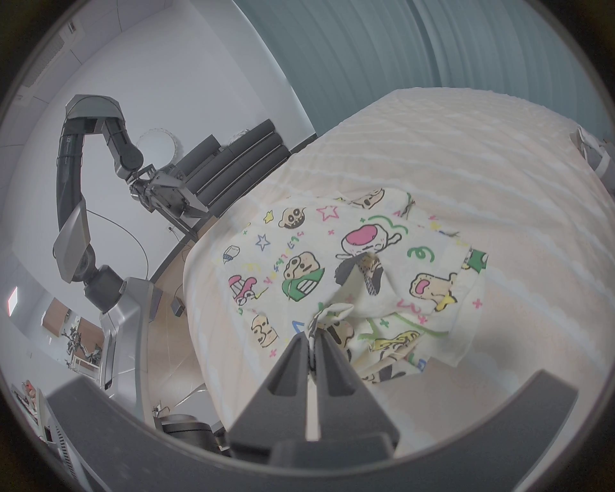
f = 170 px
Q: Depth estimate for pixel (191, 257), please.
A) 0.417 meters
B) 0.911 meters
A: A
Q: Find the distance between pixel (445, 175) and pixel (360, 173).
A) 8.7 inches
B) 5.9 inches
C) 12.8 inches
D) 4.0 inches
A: B
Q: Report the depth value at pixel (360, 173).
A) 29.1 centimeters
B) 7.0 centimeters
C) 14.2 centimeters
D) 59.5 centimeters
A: A
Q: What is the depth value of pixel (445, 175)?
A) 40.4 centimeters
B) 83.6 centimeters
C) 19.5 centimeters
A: C
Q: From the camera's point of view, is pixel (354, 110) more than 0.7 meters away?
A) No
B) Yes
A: B
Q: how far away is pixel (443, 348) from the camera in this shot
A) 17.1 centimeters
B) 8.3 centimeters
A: B
